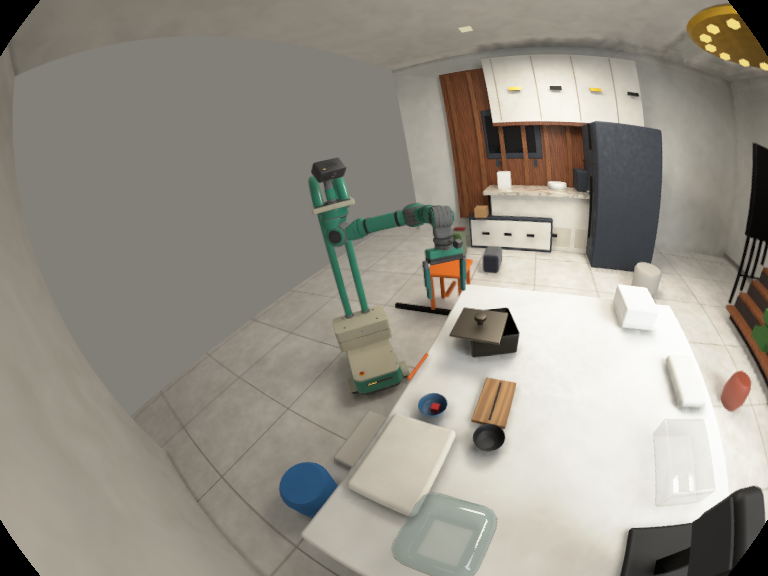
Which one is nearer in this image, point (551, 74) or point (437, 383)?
point (437, 383)

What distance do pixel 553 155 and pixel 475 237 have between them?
1928 millimetres

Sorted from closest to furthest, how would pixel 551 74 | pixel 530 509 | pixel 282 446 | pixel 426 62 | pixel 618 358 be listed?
pixel 530 509, pixel 618 358, pixel 282 446, pixel 551 74, pixel 426 62

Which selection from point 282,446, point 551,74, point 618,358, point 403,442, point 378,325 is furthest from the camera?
point 551,74

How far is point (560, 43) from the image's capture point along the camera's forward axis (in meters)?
2.22

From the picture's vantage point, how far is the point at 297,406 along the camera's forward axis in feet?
6.39

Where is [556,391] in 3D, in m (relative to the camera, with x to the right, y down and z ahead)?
(0.682, 0.409, 0.863)

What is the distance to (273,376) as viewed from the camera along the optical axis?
230.8cm

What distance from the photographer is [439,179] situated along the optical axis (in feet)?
15.30

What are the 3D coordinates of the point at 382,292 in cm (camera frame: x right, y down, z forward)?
(-1.9, 5.6, 338.3)

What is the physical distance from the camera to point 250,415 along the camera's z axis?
1896mm

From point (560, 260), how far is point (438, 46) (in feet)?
12.03

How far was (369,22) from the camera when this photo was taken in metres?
1.97

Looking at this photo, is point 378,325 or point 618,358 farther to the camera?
point 378,325

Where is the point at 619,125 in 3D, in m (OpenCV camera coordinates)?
(2.731, -1.884, 1.865)

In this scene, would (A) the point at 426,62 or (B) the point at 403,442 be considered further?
(A) the point at 426,62

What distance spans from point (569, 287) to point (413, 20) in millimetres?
3636

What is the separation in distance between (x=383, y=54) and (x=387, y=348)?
4137 millimetres

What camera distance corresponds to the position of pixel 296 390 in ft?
6.93

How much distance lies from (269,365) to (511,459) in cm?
237.1

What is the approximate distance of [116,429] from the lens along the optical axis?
854 mm

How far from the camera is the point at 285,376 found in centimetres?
228.9

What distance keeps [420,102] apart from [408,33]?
1.70m
